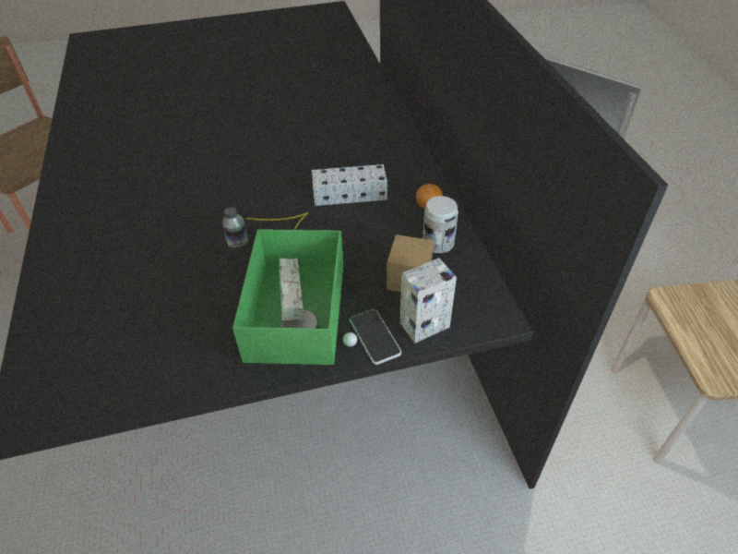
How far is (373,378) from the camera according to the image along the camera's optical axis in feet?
7.669

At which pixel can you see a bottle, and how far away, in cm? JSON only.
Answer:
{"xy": [234, 230], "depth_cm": 148.2}

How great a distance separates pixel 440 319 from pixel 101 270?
86.1 cm

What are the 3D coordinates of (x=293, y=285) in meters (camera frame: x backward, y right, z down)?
(-1.353, -0.172, 0.020)

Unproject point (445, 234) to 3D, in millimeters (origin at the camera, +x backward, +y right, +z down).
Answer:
(-1466, 189, -104)

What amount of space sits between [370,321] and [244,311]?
286 millimetres

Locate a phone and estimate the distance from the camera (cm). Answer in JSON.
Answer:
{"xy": [374, 336], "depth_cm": 132.7}

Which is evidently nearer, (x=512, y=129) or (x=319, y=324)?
(x=319, y=324)

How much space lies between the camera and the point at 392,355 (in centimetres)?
129.0

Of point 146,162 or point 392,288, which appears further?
point 146,162

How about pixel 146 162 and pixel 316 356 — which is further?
pixel 146 162

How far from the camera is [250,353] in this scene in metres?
1.267

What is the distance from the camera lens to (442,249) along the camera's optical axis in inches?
59.12

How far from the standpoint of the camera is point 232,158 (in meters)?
1.816

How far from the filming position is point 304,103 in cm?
202.8

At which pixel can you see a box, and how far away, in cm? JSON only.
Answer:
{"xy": [406, 258], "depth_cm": 137.3}

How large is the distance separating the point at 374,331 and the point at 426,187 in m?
0.470

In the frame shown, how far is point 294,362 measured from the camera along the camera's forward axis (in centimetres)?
128.6

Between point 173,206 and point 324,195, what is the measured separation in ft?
1.401

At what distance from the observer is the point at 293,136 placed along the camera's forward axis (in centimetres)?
189.4
